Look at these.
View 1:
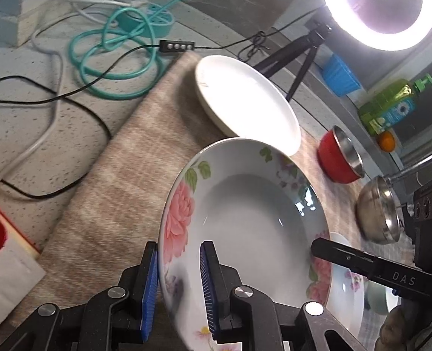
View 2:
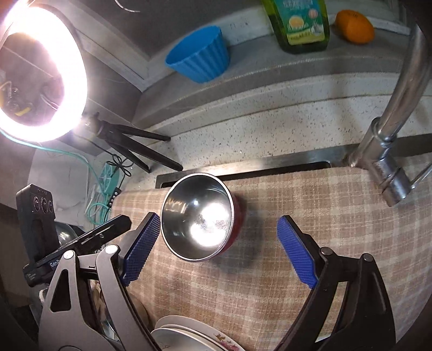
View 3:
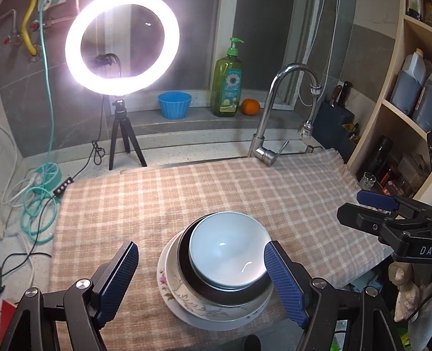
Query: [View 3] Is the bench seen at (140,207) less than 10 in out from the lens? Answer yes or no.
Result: No
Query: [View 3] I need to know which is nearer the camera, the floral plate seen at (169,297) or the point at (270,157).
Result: That's the floral plate seen at (169,297).
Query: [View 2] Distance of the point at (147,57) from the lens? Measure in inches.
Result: 11.4 in or so.
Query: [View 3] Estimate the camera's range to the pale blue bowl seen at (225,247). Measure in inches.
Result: 9.9 in from the camera.
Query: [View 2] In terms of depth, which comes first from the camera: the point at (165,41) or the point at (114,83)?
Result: The closer one is the point at (165,41).
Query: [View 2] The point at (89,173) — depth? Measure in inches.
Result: Maybe 20.3 in.
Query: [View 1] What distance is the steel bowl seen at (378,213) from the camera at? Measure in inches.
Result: Estimated at 13.6 in.
